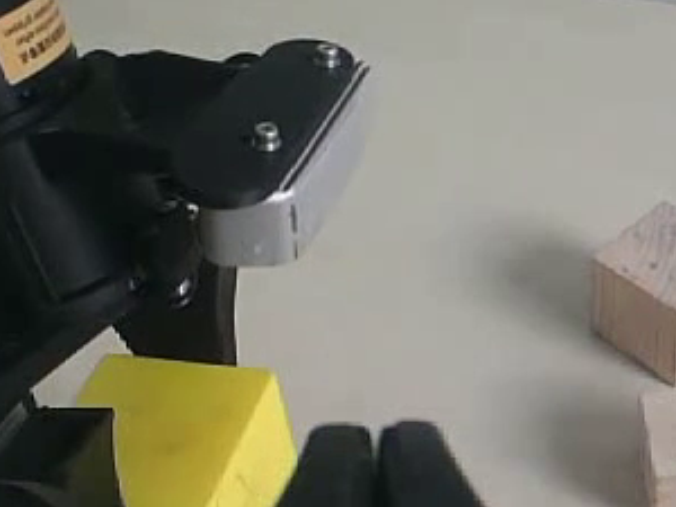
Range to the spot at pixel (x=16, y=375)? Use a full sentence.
The distance between the lens and the spot at pixel (x=16, y=375) is 31 cm.
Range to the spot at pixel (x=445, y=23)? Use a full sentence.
The distance between the lens and the spot at pixel (x=445, y=23) is 72 cm.
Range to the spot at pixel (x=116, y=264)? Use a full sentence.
The distance between the lens and the spot at pixel (x=116, y=264) is 32 cm.
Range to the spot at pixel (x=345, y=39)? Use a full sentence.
The distance between the lens and the spot at pixel (x=345, y=39) is 73 cm.
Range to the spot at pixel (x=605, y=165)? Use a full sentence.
The distance between the lens and the spot at pixel (x=605, y=165) is 60 cm.
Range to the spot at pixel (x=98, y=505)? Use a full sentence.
The distance between the lens and the spot at pixel (x=98, y=505) is 32 cm.
